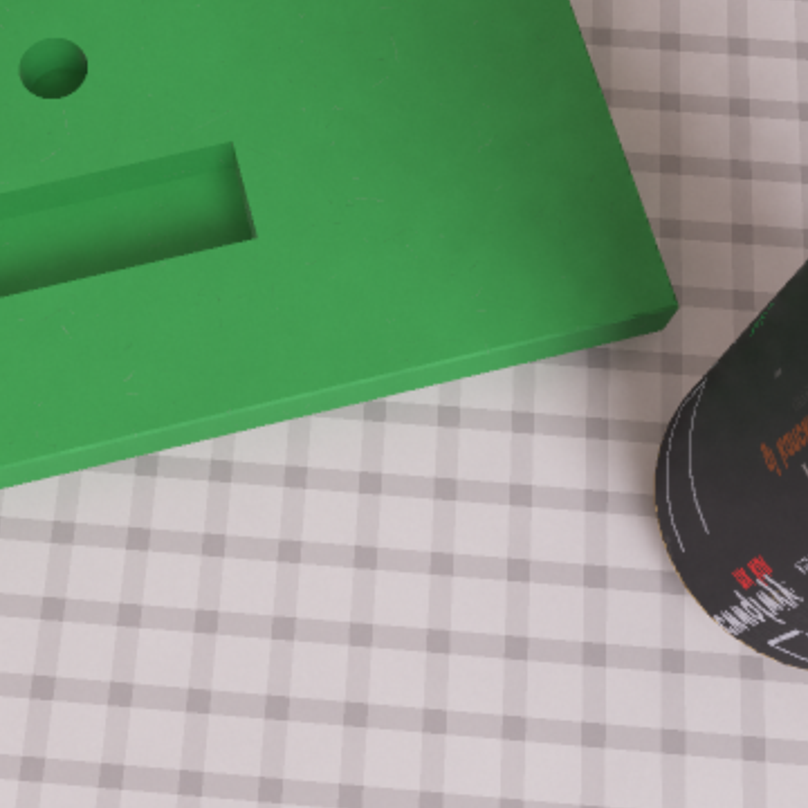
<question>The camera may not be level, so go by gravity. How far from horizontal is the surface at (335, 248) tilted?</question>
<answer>0 deg</answer>
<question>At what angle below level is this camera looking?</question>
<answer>73 deg</answer>
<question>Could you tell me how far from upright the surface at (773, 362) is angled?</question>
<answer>0 deg</answer>
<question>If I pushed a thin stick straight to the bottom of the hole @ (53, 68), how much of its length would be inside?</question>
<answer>1 centimetre</answer>
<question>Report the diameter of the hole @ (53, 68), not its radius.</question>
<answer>1 centimetre</answer>
